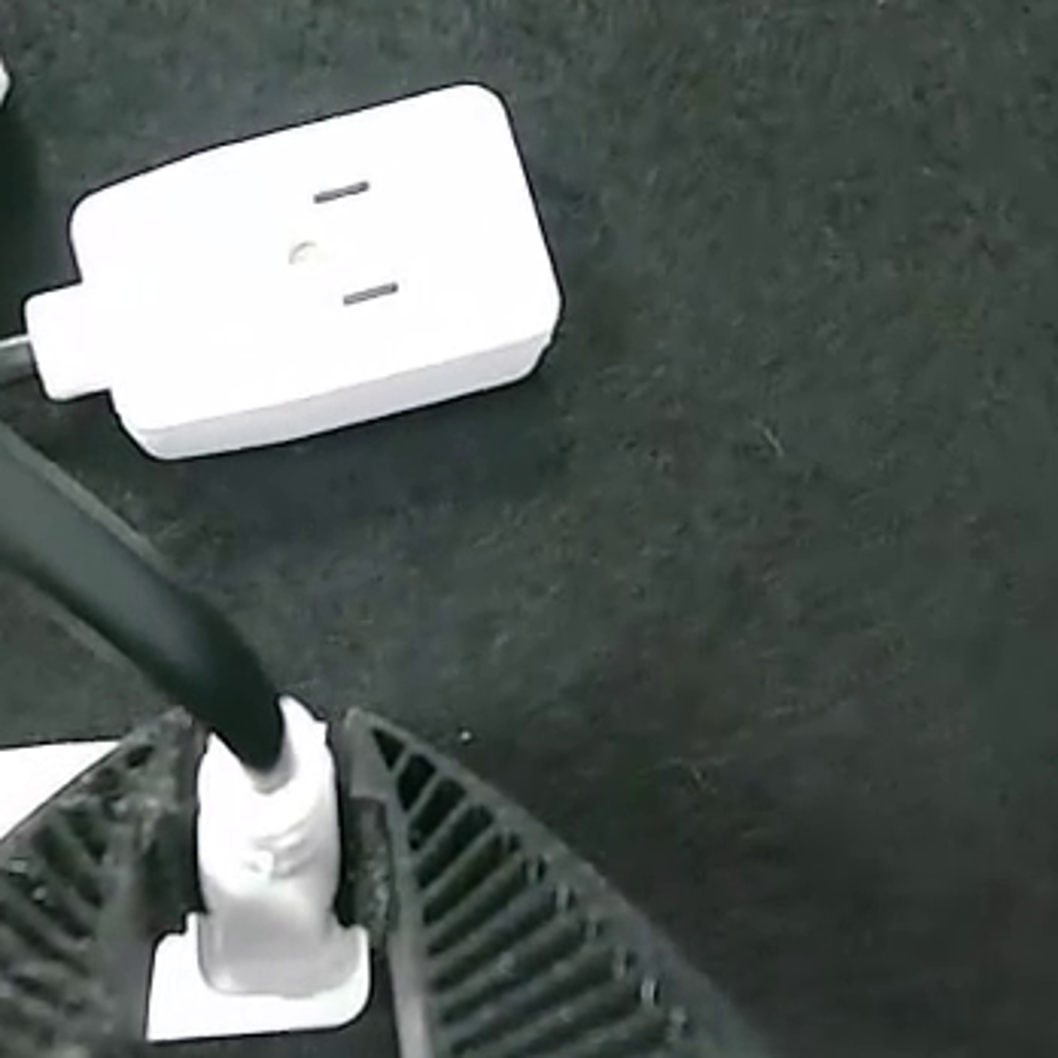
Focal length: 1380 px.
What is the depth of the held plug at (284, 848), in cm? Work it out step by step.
True span: about 1.2 cm
Endpoints: (199, 864), (340, 839)
Apparent span = sqrt((340 - 199)^2 + (864 - 839)^2) = 143 px
Depth = focal length * true span / apparent span = 1380 * 1.2 / 143 = 11.6 cm
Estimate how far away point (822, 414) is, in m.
0.16
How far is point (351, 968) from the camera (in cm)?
12.8
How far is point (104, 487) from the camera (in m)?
0.16
